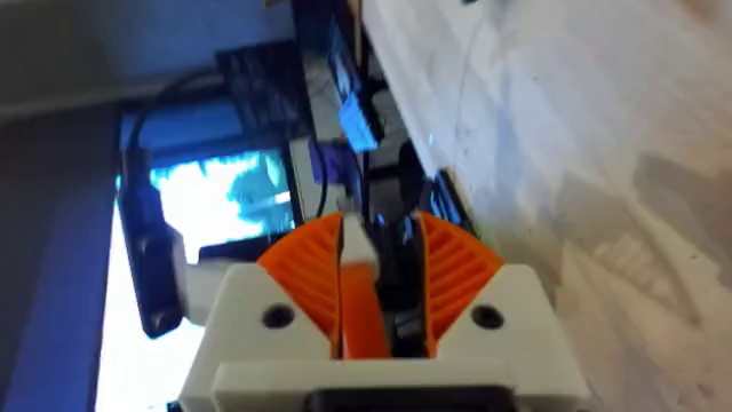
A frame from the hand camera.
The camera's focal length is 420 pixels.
Along the camera's viewing axis, the point at (154, 228) is 302 mm out.
The camera depth at the point at (2, 160) is 1456 mm.
Along the camera's viewing axis, the point at (62, 387) is 1197 mm out.
The point at (543, 69) sits 228 mm from the camera.
The distance from the camera to the point at (103, 183) comes out to 1495 mm.
Looking at the point at (662, 197) and the point at (633, 361), what sits nearer the lens is the point at (662, 197).
The segment joining the point at (633, 361) and the point at (154, 228) has a length of 310 mm.
